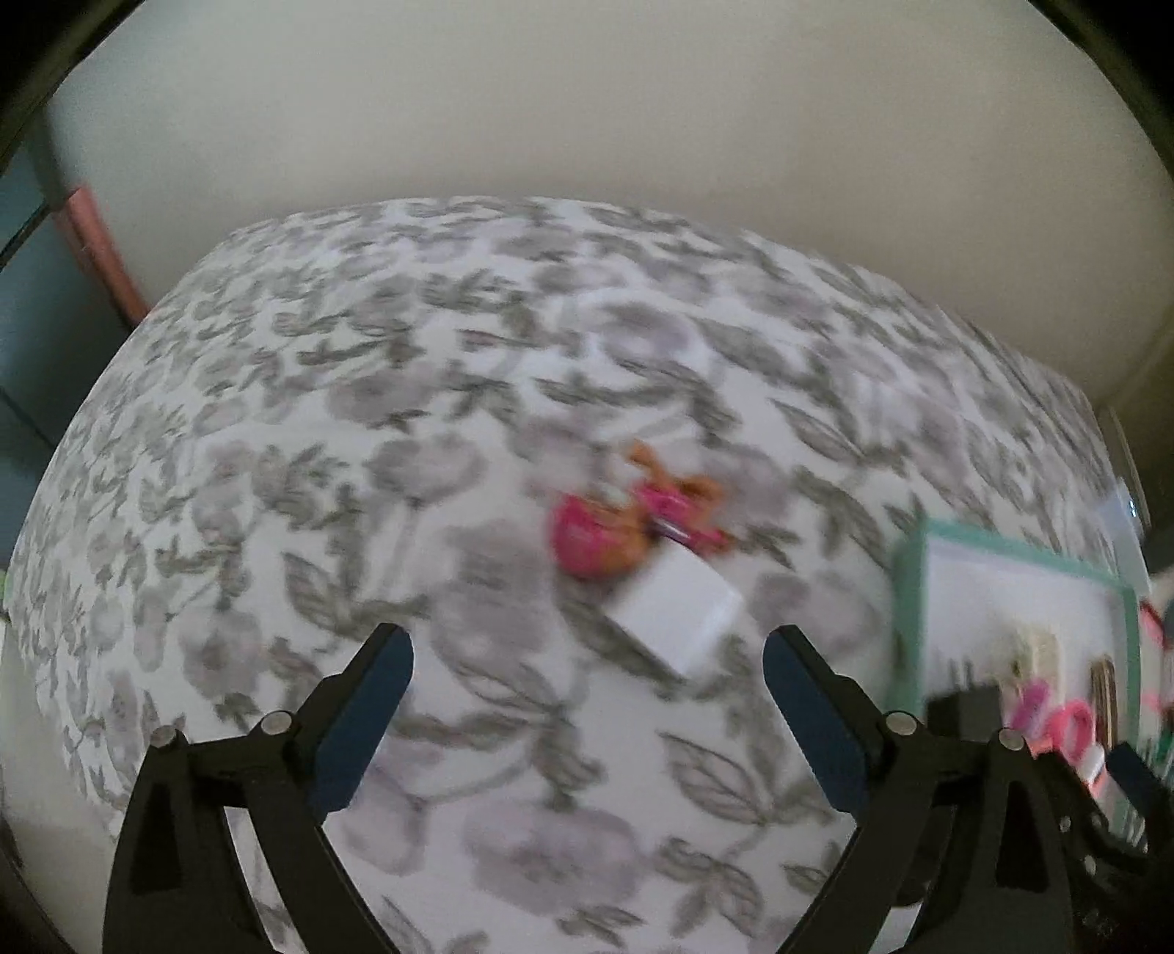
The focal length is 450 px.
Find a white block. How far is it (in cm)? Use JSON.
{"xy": [679, 621], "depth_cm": 16.4}
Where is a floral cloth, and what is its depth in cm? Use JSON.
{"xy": [330, 478], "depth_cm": 22.5}
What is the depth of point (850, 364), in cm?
25.8
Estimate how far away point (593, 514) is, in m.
0.175
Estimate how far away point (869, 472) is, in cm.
22.0
